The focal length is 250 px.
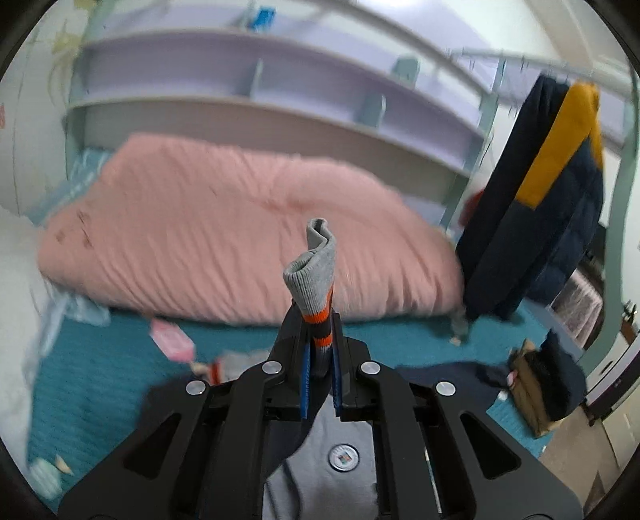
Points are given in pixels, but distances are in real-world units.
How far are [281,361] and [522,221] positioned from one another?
0.55 metres

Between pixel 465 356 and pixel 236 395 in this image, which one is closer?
pixel 236 395

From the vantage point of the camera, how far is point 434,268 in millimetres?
489

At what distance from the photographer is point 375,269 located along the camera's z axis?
42.8 centimetres

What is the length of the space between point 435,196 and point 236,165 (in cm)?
103.1

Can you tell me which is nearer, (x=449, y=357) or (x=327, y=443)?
(x=327, y=443)

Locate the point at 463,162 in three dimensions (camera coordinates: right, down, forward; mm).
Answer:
(761, -517, 1073)

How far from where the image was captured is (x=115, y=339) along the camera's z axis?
0.32m

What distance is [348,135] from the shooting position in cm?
83.3

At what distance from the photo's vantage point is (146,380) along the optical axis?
29.2cm

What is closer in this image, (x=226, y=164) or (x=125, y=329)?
(x=125, y=329)

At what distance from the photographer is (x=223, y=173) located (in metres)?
0.48

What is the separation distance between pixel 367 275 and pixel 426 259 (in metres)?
0.16

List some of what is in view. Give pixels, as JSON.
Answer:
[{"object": "grey ribbed cuff", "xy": [314, 267]}]

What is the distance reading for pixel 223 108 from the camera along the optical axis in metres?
0.65

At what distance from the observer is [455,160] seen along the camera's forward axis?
1.05 m

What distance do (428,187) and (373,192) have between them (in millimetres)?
722

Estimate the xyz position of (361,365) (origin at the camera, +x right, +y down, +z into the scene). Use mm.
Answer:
(15, 37, 81)
